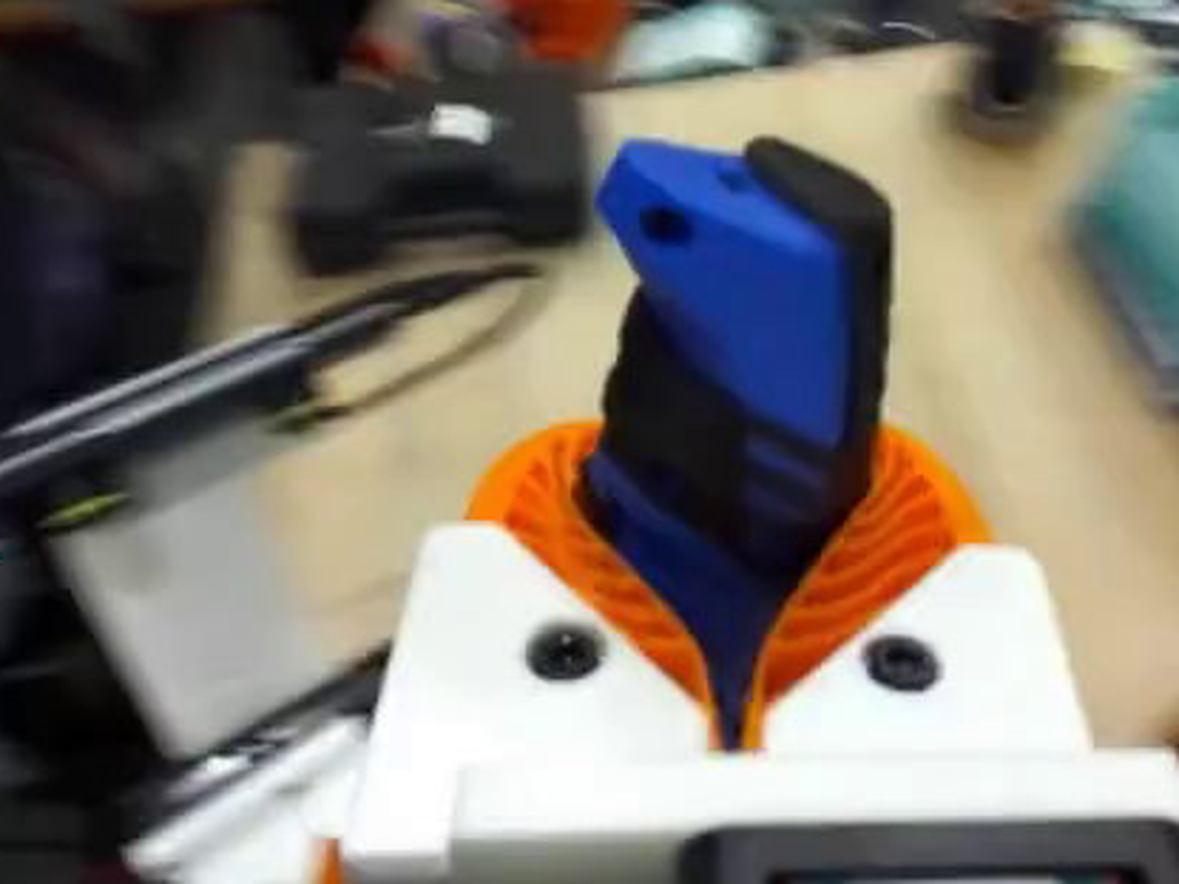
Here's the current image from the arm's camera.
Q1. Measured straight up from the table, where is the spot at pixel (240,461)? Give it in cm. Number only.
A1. 26.1

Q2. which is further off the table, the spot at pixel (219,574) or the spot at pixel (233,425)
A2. spot at pixel (233,425)

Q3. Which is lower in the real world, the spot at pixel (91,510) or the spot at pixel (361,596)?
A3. spot at pixel (361,596)

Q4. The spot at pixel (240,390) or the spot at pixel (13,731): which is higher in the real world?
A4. spot at pixel (240,390)

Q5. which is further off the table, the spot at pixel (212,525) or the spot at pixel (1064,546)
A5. spot at pixel (212,525)

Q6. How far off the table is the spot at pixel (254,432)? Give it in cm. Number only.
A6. 26.5

